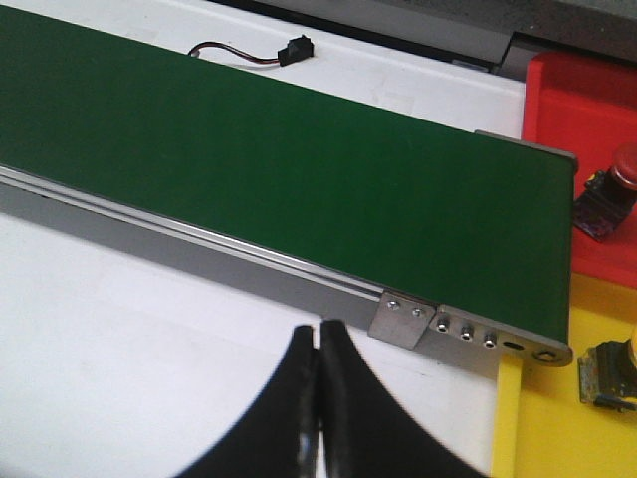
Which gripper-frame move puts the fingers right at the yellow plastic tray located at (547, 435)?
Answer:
Move the gripper 14.6 cm right, 16.7 cm down and 15.5 cm forward.
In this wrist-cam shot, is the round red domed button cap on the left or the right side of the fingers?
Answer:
Right, no doubt.
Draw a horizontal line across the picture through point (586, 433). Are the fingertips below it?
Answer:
No.
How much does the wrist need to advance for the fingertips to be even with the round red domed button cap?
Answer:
It's 25.7 cm.
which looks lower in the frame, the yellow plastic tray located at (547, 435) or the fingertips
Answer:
In the frame, the yellow plastic tray located at (547, 435) appears lower than the fingertips.
